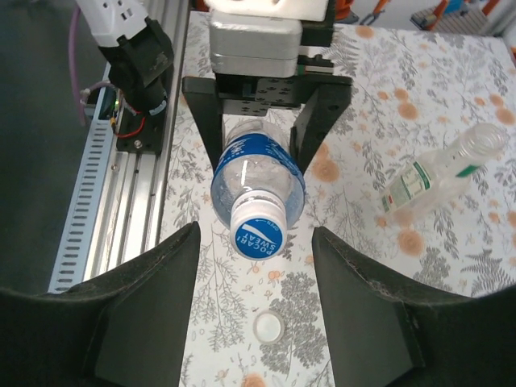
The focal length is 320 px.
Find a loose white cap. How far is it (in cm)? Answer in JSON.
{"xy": [268, 326], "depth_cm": 41.8}
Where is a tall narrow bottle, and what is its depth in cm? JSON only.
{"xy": [439, 177], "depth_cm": 38.3}
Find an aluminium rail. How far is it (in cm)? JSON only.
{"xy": [105, 201], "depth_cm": 46.8}
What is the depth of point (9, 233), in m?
0.435
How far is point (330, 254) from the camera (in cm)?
11.1
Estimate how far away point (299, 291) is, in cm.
44.1
